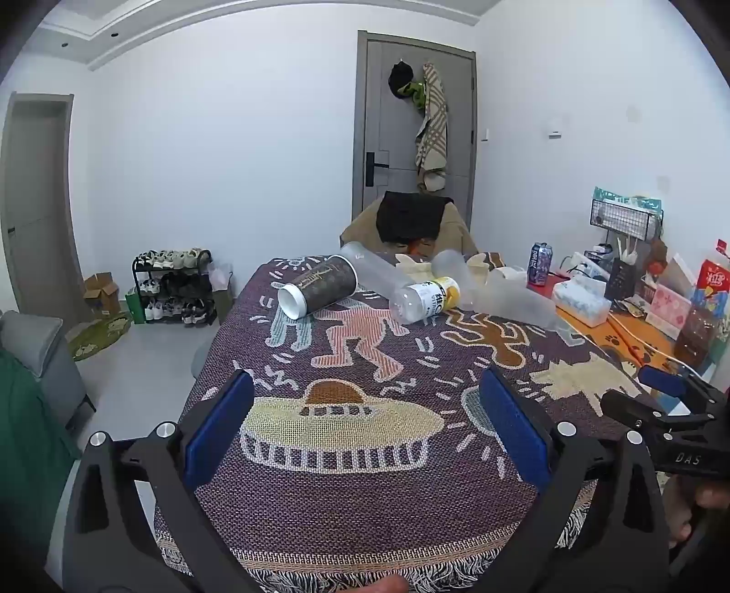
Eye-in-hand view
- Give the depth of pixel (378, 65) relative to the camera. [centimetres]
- 144.8 centimetres.
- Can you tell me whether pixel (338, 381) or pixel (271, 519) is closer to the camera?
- Pixel (271, 519).
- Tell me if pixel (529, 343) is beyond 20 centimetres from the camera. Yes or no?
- Yes.
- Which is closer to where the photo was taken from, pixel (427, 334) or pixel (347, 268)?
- Pixel (427, 334).
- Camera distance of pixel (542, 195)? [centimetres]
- 119.3 centimetres.
